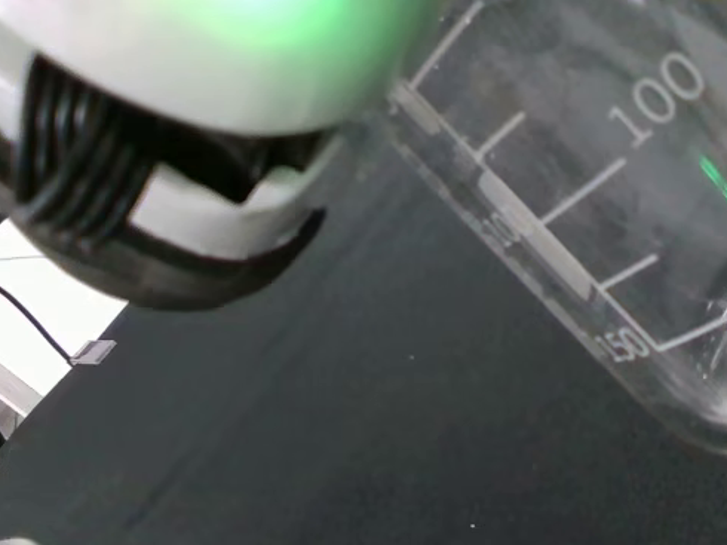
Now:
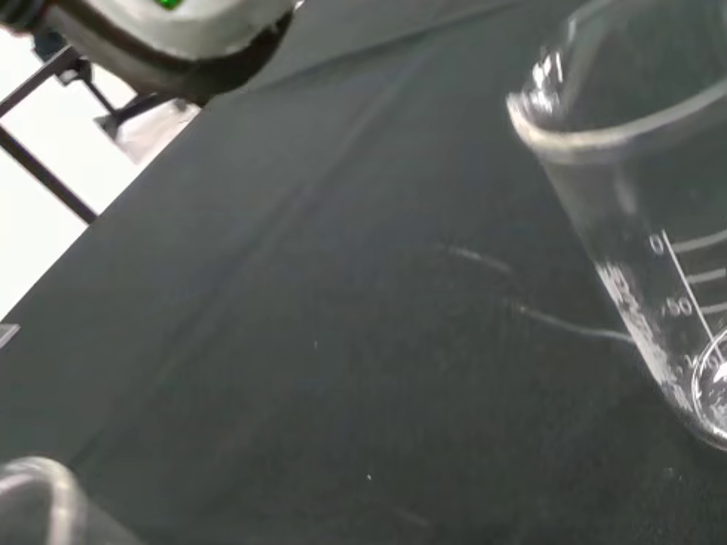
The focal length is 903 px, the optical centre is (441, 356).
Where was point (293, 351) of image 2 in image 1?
[385, 369]
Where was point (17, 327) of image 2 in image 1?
[113, 343]
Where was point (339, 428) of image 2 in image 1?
[434, 463]
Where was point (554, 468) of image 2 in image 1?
[707, 527]
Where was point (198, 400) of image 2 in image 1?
[282, 425]
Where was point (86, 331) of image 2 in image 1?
[177, 347]
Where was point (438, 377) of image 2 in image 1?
[552, 403]
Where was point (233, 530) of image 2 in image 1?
out of view
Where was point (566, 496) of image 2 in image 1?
out of view
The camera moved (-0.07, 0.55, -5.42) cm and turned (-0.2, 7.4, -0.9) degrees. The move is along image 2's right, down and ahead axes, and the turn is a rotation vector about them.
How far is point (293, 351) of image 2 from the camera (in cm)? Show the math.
In image 1: (385, 369)
Lens distortion: small
With the camera's turn undone = (385, 369) rotated by (0.2, -7.4, 0.9) degrees = (266, 364)
Parallax in x = 266 - 293 = -27 px
Pixels from centre = 266 - 441 = -175 px
Depth = (focal length * move right - pixels from centre * move ahead) / parallax = (903 * (-0.07) - (-175) * (-5.42)) / (-27) = (-63.21 - 948.5) / (-27) = -1011.71 / (-27) = 37.5 cm
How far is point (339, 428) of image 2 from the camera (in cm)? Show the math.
In image 1: (434, 463)
Lens distortion: small
With the camera's turn undone = (434, 463) rotated by (0.2, -7.4, 0.9) degrees = (315, 460)
Parallax in y = 460 - 428 = 32 px
Pixels from centre = 460 - 356 = 104 px
Depth = (focal length * move down - pixels from centre * move ahead) / parallax = (903 * 0.55 - 104 * (-5.42)) / 32 = (496.65 - (-563.68)) / 32 = 1060.33 / 32 = 33.1 cm
